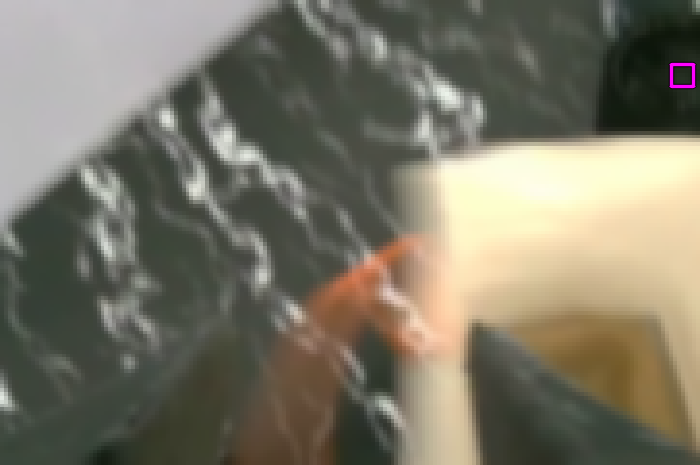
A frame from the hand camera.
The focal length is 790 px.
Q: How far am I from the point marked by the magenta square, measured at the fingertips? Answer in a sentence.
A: I estimate 40 cm.
